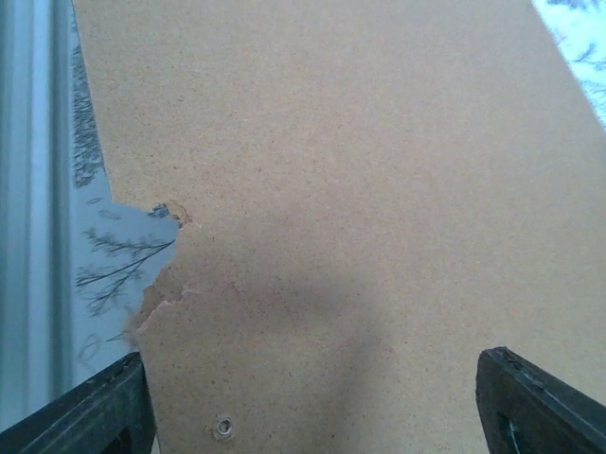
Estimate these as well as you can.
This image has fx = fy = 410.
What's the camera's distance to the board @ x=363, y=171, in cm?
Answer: 17.8 cm
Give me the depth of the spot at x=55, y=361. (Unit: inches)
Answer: 6.4 in
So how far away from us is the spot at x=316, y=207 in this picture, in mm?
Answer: 165 mm
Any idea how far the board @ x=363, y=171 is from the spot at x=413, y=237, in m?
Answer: 0.036 m
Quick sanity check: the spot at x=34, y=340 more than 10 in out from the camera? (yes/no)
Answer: No
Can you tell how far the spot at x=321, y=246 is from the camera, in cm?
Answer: 16.0 cm
